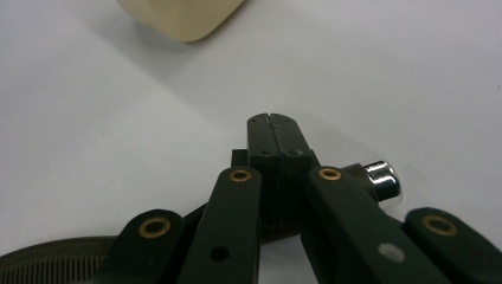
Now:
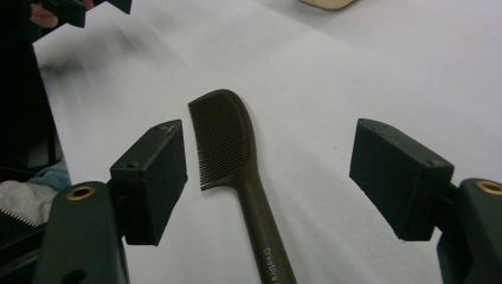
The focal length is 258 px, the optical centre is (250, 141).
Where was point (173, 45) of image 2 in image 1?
out of view
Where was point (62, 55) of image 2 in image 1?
out of view
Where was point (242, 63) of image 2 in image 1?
[36, 169]
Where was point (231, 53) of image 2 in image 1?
[22, 144]
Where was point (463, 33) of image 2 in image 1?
[399, 102]
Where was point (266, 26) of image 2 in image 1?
[88, 78]
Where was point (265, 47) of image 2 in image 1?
[79, 130]
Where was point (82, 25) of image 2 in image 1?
out of view
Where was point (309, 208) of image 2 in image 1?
out of view
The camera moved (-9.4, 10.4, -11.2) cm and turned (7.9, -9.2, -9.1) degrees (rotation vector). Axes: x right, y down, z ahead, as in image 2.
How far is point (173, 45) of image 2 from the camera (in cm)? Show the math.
In image 1: out of view, so can't triangulate
Depth ≈ 33.6 cm
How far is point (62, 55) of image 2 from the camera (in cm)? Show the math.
In image 1: out of view, so can't triangulate
Depth ≈ 40.9 cm
